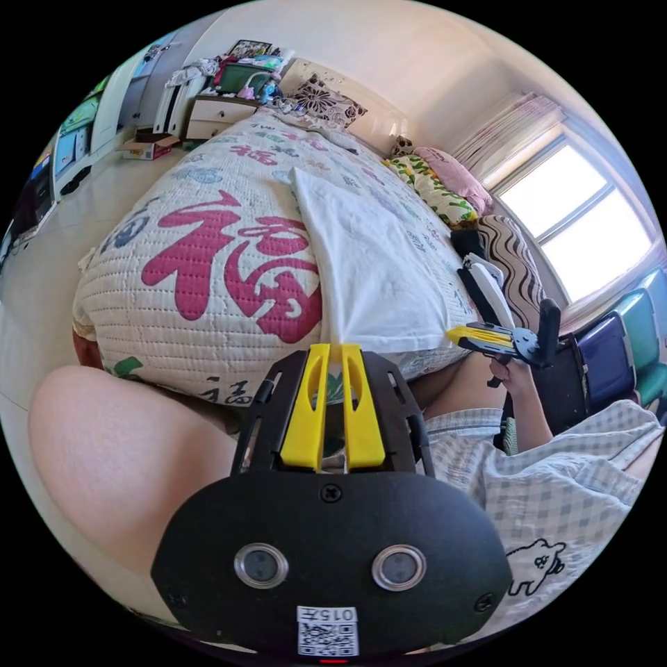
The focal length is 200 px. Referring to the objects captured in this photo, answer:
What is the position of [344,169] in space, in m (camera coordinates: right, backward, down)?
(0.028, -0.476, -0.539)

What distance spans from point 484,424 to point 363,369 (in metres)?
0.50

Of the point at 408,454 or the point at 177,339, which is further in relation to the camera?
the point at 177,339

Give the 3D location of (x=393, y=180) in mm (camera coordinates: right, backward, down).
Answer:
(336, -883, -936)

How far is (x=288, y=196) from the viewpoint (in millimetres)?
258

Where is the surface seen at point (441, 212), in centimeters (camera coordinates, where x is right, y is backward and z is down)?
(77.4, -112.5, -94.1)

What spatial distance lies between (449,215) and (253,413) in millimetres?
1633

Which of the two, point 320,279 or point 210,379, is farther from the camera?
point 320,279

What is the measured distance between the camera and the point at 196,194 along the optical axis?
148 mm

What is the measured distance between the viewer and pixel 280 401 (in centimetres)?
8.1

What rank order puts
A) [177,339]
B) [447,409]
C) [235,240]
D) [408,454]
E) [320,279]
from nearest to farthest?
[408,454], [177,339], [235,240], [320,279], [447,409]

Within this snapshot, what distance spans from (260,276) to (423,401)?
569mm

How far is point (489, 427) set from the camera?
0.38 meters

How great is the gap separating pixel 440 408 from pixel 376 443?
49.6 centimetres

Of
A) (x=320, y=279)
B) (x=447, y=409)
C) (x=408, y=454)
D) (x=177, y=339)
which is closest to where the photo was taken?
(x=408, y=454)

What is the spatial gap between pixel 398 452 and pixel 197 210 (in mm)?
243

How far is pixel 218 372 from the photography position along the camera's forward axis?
153 millimetres

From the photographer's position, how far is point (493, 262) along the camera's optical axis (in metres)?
0.92

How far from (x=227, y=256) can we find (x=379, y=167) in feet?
4.36

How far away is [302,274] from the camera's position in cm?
18.3

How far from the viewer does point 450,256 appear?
637 mm

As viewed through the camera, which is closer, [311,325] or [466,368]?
[311,325]

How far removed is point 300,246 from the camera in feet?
0.64
